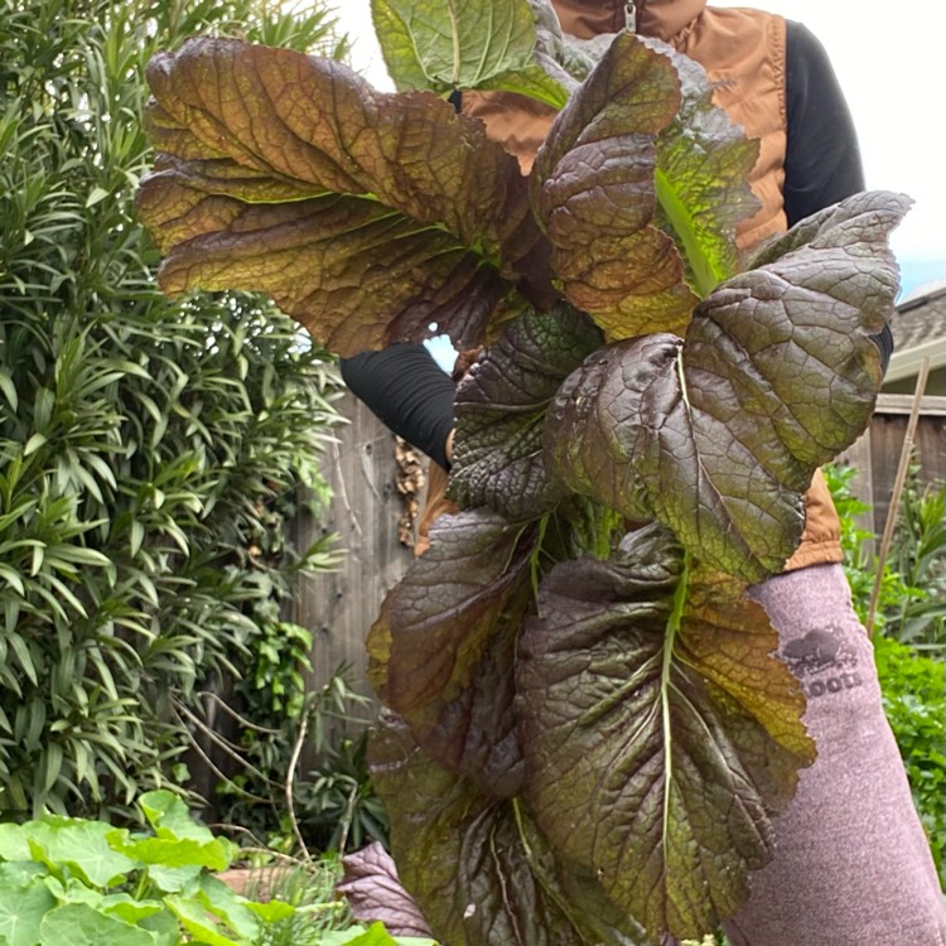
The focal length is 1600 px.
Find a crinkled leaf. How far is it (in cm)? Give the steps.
Pixel: (328, 194)
Opposite edges: (150, 122), (540, 278)
Apparent size = sqrt((540 - 150)^2 + (278 - 122)^2) = 420 px
True size ≈ 30.5 cm
Distance from the camera = focal length * true size / apparent size = 1600 * 30.5 / 420 = 116.2 cm
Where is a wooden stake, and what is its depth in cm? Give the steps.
Pixel: (898, 492)
Opposite edges: (868, 633), (926, 358)
Apparent size = sqrt((926 - 868)^2 + (633 - 358)^2) = 281 px
True size ≈ 50.6 cm
Distance from the camera = focal length * true size / apparent size = 1600 * 50.6 / 281 = 288.1 cm
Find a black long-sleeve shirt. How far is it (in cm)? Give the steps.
Pixel: (804, 192)
Opposite edges: (380, 415), (849, 116)
Apparent size = sqrt((849 - 380)^2 + (415 - 116)^2) = 556 px
True size ≈ 62.7 cm
Distance from the camera = focal length * true size / apparent size = 1600 * 62.7 / 556 = 180.4 cm
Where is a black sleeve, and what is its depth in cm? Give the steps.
Pixel: (820, 141)
Opposite edges: (795, 23), (883, 368)
Apparent size = sqrt((883 - 795)^2 + (368 - 23)^2) = 356 px
True size ≈ 40.4 cm
Distance from the camera = focal length * true size / apparent size = 1600 * 40.4 / 356 = 181.6 cm
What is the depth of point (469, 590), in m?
1.16
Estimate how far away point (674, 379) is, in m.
1.08
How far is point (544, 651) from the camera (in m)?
1.15
